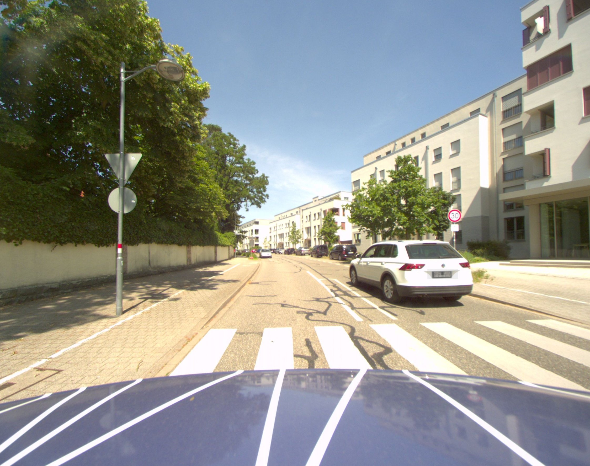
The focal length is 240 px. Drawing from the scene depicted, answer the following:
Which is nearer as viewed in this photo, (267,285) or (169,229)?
(267,285)

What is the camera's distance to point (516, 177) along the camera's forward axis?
23.4 metres

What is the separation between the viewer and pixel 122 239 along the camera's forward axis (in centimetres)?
900

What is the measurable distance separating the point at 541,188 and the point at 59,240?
24.1 metres

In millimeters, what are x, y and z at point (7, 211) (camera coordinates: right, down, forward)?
(-7047, -518, 5517)

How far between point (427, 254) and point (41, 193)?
10.5 metres

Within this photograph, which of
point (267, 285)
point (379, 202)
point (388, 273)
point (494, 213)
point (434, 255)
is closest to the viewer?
point (434, 255)

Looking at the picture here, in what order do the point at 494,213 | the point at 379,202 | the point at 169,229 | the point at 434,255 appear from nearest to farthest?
the point at 434,255, the point at 169,229, the point at 379,202, the point at 494,213

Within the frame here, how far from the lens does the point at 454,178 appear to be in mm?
26798

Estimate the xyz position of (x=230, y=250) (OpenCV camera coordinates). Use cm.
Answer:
(-763, 213, 2747)

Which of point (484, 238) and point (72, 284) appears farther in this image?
point (484, 238)

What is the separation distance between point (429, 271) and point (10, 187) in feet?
32.9

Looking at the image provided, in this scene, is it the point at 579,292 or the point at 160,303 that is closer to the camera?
the point at 160,303

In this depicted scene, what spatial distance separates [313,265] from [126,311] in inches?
587

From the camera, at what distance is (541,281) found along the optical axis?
31.5 feet

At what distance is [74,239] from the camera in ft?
23.2

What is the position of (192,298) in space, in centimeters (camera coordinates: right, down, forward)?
(-316, 202, 706)

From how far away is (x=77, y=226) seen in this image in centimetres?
723

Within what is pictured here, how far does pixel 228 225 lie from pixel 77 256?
36.8 meters

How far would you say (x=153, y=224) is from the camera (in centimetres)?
1154

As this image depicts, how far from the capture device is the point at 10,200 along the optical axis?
557cm

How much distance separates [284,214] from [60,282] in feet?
234

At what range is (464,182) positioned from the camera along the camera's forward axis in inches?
1015
